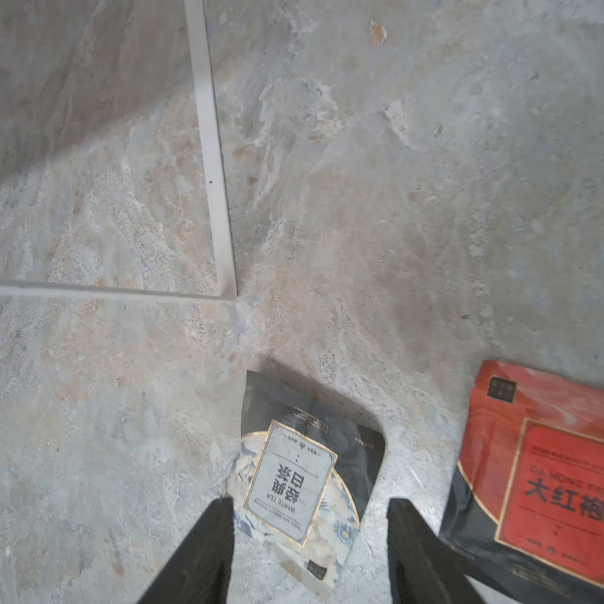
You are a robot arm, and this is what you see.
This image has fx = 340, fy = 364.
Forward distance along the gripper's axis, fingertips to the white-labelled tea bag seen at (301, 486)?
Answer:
Around 6.1 centimeters forward.
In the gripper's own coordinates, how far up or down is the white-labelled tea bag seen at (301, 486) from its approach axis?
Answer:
Move the gripper 6.5 centimeters down.
